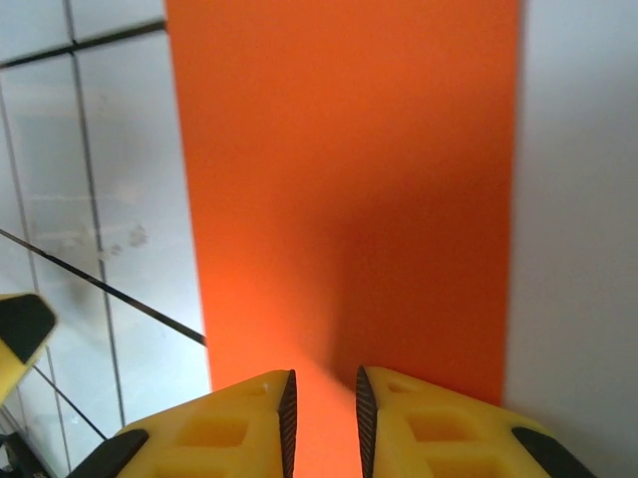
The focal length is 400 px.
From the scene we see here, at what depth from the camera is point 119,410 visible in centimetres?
20.1

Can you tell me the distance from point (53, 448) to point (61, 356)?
0.12 metres

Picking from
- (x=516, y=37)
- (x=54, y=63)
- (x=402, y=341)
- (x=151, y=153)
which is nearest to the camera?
(x=516, y=37)

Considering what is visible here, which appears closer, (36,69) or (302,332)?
(302,332)

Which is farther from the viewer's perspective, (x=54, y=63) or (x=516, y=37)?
(x=54, y=63)

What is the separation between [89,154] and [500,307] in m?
0.17

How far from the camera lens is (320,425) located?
0.11 m

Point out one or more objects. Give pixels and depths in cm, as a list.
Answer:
- paper (339, 179): 8.8 cm

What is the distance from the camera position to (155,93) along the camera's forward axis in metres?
0.12

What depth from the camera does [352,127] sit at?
8.3 centimetres

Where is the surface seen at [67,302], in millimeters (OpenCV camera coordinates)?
(-139, 33, 216)

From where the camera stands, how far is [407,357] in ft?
0.28

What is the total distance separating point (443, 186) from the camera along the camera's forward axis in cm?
7.4

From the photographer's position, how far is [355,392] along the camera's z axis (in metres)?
0.10

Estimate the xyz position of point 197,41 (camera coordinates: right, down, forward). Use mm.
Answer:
(-33, -55, 107)

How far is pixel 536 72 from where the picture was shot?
6.1 cm

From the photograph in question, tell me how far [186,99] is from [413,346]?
93mm

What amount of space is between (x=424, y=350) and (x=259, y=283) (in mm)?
50
